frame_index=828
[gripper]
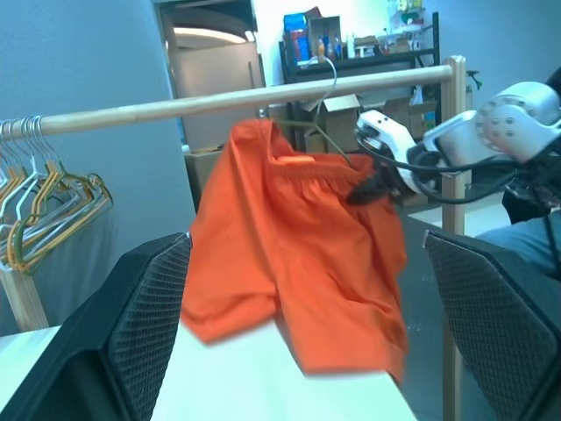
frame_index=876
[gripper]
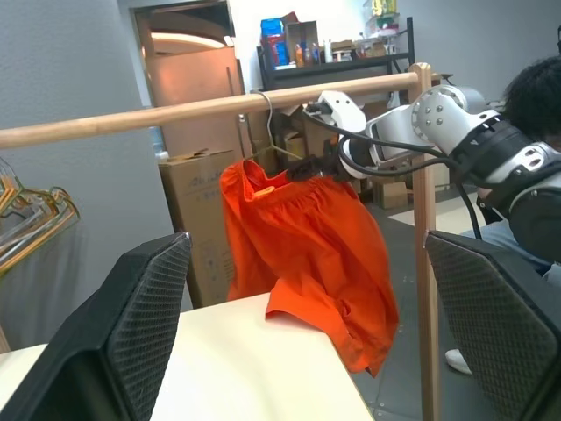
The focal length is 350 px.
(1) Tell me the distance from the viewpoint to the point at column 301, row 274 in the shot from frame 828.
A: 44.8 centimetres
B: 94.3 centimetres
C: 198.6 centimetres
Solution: A
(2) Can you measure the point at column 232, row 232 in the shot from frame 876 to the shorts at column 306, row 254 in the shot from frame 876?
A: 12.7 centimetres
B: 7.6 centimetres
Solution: A
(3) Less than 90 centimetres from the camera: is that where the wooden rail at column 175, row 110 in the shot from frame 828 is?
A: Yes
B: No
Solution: A
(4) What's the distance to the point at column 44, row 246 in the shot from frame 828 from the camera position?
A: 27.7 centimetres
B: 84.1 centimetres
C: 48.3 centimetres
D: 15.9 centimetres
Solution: C
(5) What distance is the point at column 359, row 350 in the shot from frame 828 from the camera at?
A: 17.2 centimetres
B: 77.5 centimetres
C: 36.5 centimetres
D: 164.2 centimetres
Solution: C
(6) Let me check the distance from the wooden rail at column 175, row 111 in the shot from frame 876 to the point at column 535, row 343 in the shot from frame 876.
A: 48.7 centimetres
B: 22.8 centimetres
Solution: A
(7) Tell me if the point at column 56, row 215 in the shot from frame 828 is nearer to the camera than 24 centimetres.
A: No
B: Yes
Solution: A
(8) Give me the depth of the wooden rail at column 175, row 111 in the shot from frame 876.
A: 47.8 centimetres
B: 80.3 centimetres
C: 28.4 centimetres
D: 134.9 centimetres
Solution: A
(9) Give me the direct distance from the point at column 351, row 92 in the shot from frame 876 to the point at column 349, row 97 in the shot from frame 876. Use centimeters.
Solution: 0.8 centimetres
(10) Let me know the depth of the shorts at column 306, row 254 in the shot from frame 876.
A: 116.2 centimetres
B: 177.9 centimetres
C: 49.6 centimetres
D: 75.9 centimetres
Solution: C
